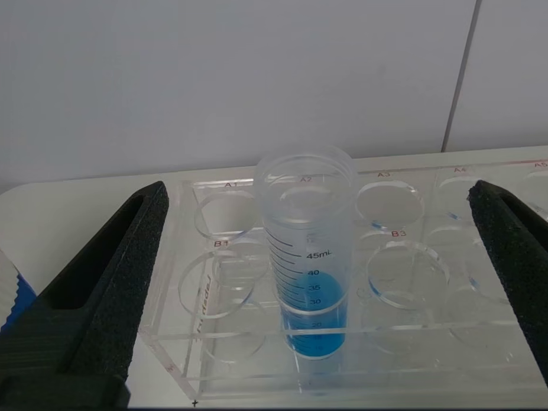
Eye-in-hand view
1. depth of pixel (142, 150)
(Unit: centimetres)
about 31.4 centimetres
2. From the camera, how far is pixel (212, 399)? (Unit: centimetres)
about 20.3 centimetres
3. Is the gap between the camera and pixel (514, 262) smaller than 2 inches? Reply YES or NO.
NO
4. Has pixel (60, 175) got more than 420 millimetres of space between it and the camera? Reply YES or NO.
NO
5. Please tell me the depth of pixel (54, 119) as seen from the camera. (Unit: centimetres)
about 29.1 centimetres
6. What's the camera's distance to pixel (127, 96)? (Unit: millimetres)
about 277 millimetres
